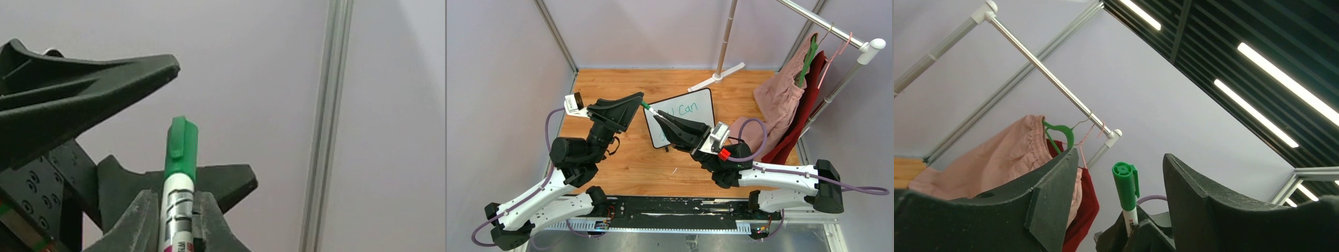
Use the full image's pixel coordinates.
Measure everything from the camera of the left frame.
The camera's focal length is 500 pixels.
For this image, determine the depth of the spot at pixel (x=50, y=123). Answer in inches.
7 in.
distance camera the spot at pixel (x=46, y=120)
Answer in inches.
7 in.
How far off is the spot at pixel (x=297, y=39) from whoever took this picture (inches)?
35 in.
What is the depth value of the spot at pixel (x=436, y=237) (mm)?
772 mm.
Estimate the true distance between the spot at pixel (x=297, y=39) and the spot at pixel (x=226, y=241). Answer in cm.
82 cm.
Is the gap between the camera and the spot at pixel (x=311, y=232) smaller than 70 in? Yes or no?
Yes.
